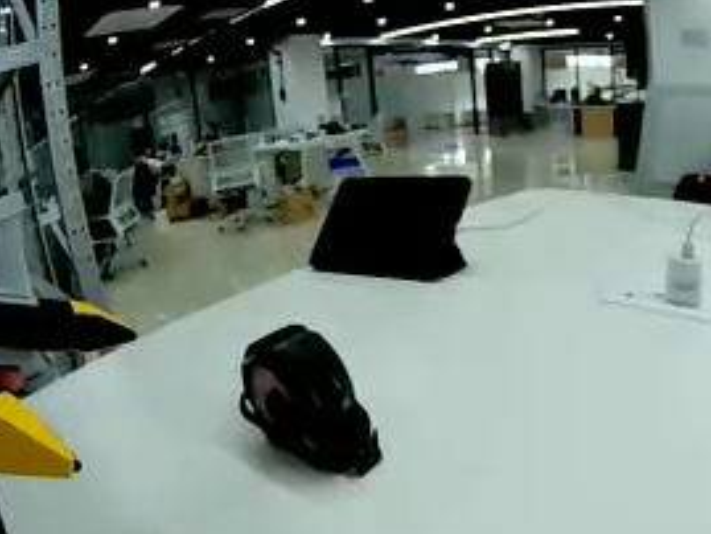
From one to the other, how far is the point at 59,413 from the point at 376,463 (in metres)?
0.37

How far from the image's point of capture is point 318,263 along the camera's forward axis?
0.82 metres

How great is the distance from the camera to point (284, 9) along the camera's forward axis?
5601mm

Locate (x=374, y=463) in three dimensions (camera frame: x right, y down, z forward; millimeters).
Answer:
(10, 127, 347)

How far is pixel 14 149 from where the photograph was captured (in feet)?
4.50

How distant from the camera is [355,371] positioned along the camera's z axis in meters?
0.49

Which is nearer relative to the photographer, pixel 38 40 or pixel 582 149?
pixel 38 40

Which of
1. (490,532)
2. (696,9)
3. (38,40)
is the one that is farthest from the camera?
(696,9)

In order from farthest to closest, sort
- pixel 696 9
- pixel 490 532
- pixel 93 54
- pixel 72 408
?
pixel 93 54 > pixel 696 9 > pixel 72 408 > pixel 490 532

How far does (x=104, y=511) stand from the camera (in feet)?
1.14

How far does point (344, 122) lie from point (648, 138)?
4481 millimetres

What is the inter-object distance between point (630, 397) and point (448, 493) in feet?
0.54

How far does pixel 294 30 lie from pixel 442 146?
2127mm

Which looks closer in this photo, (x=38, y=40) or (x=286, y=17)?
(x=38, y=40)

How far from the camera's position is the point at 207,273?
149.13 inches

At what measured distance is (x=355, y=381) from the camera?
0.47 meters

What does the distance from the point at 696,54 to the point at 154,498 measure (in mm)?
5899

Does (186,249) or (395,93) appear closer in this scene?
(186,249)

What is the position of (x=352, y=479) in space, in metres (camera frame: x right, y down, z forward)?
(-0.005, 0.135, 0.341)

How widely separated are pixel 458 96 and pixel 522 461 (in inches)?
218.38

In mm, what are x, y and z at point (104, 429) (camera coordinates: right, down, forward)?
(-236, 137, 464)

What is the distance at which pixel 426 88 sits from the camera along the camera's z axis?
5.50 metres

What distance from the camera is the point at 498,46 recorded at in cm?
529.8
